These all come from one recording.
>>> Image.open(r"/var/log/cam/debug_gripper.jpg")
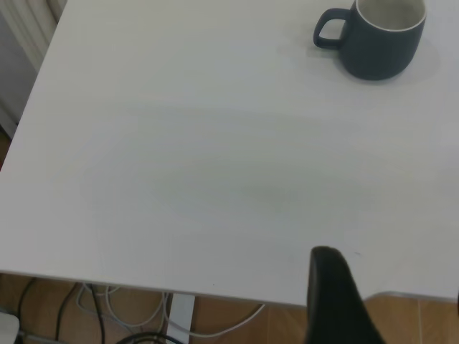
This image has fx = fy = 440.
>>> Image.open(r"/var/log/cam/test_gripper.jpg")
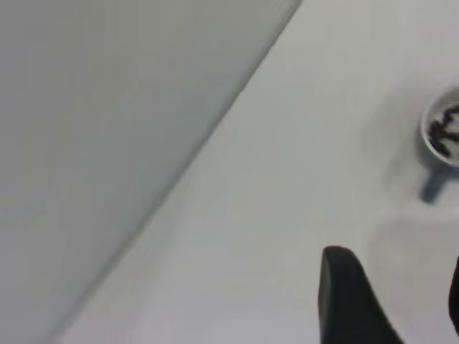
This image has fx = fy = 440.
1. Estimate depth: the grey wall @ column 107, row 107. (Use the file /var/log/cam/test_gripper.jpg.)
0.463 meters.
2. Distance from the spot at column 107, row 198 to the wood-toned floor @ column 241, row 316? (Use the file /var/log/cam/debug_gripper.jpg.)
0.756 meters.
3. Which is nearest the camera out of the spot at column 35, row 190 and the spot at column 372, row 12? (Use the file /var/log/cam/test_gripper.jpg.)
The spot at column 35, row 190.
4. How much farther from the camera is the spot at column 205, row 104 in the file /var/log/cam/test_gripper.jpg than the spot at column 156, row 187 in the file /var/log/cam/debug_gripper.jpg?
0.076 meters.
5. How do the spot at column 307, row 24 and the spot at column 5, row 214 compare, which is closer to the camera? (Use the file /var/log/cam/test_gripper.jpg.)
The spot at column 5, row 214.
